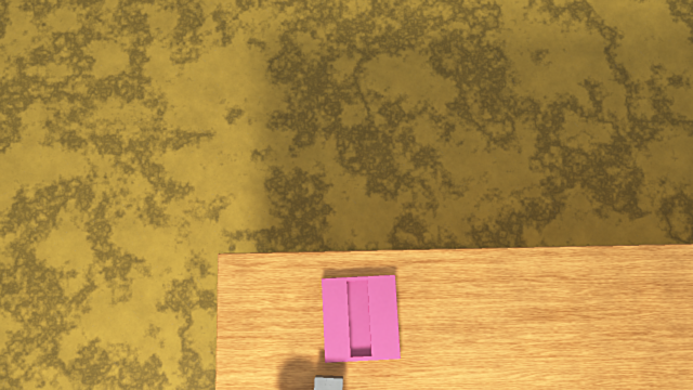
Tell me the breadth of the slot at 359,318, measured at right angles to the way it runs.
4 centimeters.
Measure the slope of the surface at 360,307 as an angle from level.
0 deg.
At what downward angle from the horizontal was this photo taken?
79 deg.
